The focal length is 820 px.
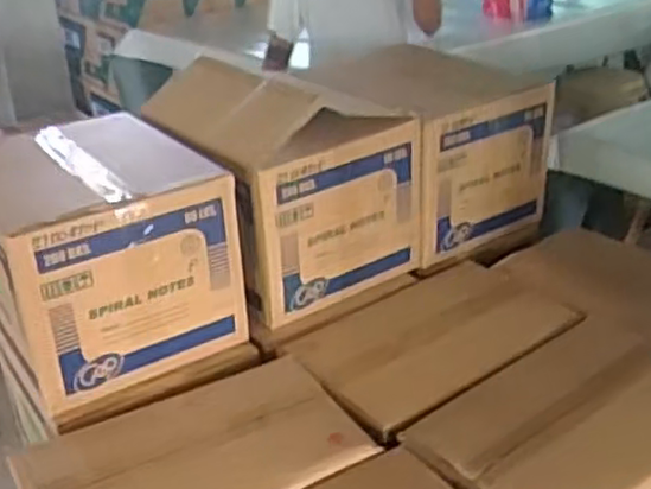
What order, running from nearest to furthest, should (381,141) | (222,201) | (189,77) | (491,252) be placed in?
(222,201), (381,141), (189,77), (491,252)

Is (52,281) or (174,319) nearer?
(52,281)

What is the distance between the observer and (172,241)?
1.337 metres

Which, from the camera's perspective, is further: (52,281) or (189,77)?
(189,77)

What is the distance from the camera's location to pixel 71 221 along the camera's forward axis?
1.212 metres

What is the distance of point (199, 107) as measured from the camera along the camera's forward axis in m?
1.677

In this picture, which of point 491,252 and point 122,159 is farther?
point 491,252

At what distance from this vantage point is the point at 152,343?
1.384 m

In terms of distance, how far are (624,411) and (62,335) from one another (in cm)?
89.6

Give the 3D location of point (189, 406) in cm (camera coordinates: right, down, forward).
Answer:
(-23.1, 27.5, 138.8)

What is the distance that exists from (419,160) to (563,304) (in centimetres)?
39.4

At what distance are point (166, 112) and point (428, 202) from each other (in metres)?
0.577

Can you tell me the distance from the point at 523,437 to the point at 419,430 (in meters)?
0.156

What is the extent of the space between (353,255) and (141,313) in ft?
1.522

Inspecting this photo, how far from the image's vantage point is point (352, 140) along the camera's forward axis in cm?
151.6

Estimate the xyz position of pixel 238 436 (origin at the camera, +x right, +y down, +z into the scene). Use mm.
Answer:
(-140, 310, 1326)

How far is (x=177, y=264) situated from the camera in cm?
135.8

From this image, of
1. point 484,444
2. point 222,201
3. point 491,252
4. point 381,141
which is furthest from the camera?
point 491,252

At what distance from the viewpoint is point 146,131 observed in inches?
59.59

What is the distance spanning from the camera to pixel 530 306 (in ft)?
5.298

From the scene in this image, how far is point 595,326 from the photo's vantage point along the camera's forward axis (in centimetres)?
152.1

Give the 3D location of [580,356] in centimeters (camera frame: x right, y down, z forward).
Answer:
(44.7, 19.6, 146.1)

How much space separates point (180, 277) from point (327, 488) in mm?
432
